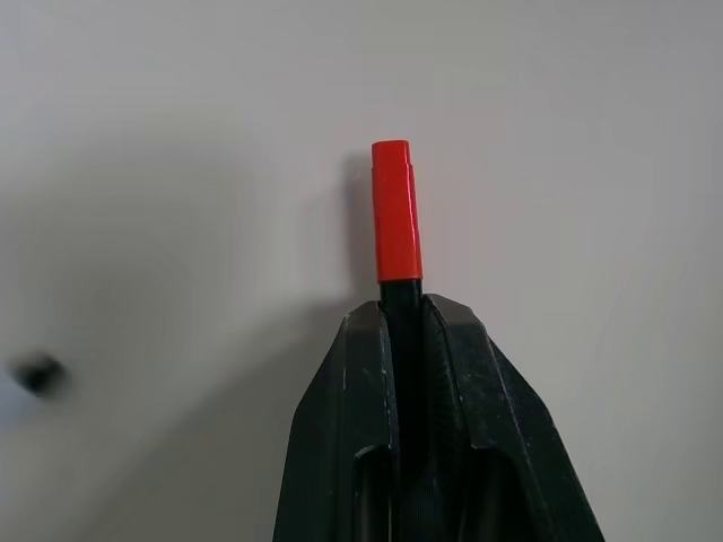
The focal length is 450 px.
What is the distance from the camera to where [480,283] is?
4.06 inches

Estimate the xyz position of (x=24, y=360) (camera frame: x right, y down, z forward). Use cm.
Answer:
(-7.9, 2.0, 10.3)

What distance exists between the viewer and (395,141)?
0.332 feet

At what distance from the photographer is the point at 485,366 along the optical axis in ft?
0.227

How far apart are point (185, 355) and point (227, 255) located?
0.025 meters

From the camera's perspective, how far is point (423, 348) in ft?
0.290

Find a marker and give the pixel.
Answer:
(398,213)

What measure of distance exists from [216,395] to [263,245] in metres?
0.037

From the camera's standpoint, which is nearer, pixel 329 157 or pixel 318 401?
pixel 318 401

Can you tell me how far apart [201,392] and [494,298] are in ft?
0.230

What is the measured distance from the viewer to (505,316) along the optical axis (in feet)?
0.334

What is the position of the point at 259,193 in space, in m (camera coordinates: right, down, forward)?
(-0.026, -0.020, 0.112)

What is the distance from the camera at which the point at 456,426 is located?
0.062 meters

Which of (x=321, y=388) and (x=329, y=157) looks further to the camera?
(x=329, y=157)

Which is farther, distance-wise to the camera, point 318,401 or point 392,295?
point 392,295

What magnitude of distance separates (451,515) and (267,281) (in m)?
0.065

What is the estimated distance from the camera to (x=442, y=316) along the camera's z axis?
0.081m

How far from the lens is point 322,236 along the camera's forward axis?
0.357 feet
